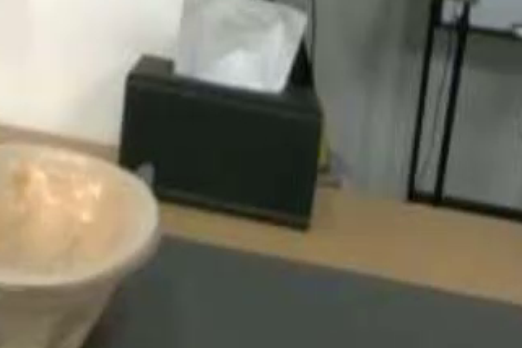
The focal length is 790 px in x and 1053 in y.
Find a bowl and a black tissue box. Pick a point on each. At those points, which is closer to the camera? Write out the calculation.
Bowl: at (33, 233), depth ≈ 57.4 cm
Black tissue box: at (234, 152), depth ≈ 77.7 cm
Depths: 57.4 < 77.7
Answer: bowl
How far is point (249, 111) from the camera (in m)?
0.77
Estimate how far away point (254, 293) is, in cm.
62.5
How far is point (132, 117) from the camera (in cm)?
78.4
